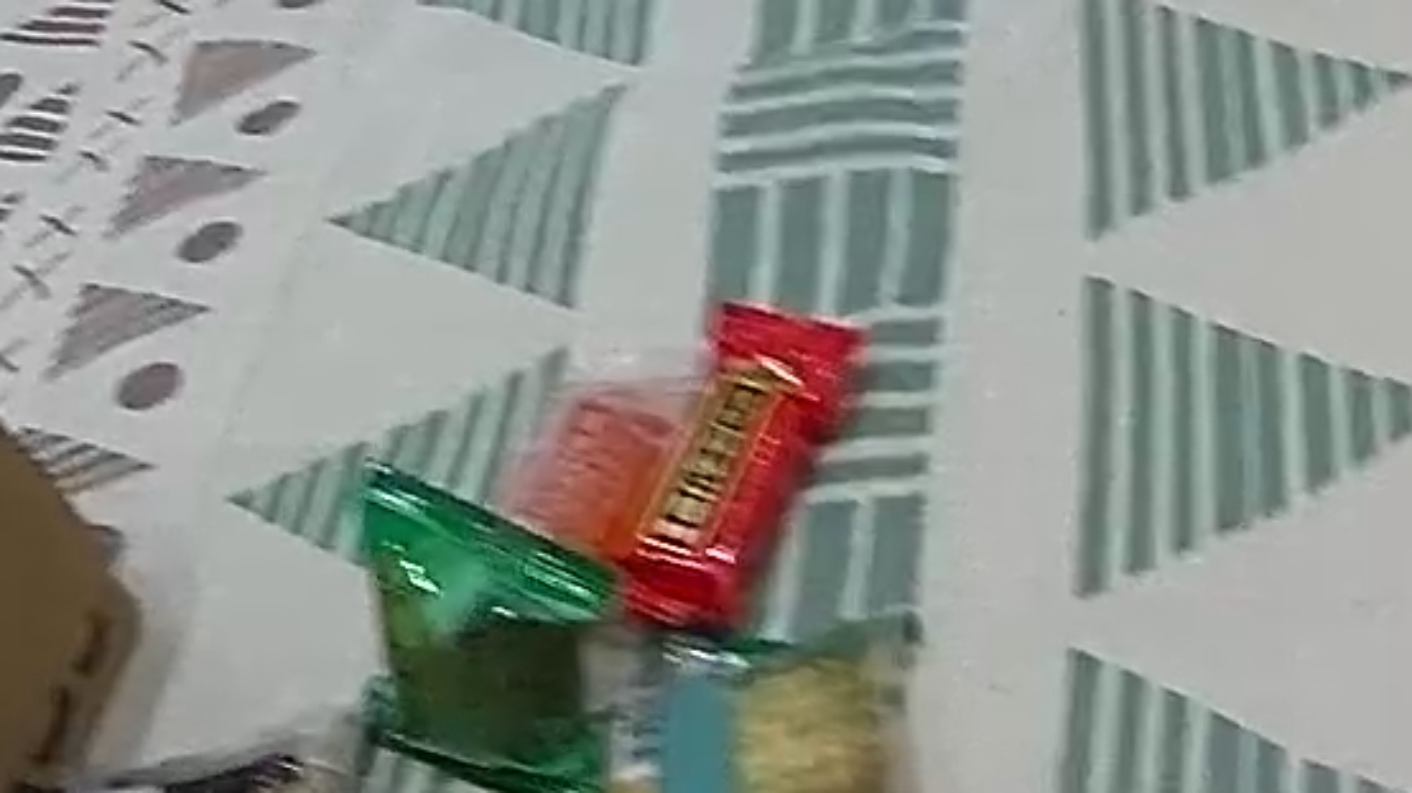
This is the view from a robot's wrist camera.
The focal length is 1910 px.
Scanning the photo from its right edge to its left, does the centre come after or before the green packet at 482,603? before
Someone directly behind the camera, looking where it looks, wants to face the green packet at 482,603. Should they turn left or right? left
